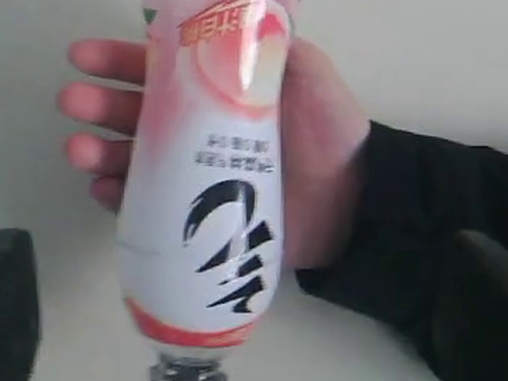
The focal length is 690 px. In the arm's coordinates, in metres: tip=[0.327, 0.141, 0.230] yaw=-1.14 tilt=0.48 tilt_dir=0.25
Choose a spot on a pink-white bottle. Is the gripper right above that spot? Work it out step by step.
Pink-white bottle: at (200, 227)
Spot straight below the gripper: (185, 207)
Offset right in the image ≈ -0.003 m
Offset up in the image ≈ 0.005 m, after correcting for the viewing angle (in raw pixels, the point is below the landing spot)
Image right, in the arm's axes = (cos(yaw), sin(yaw)) = (cos(-1.14), sin(-1.14)) = (0.418, -0.909)
Image up, in the arm's axes = (-sin(yaw), cos(yaw)) = (0.909, 0.418)
Move = offset right × image right + offset up × image up = -0.003 × (0.418, -0.909) + 0.005 × (0.909, 0.418) = (0.003, 0.005) m
New position = tip + move = (0.327, 0.141) + (0.003, 0.005) = (0.330, 0.146) m
Length of the move = √(0.003² + 0.005²) = 0.006 m
Lined up (within 0.02 m)? 0.006 < 0.02, so yes
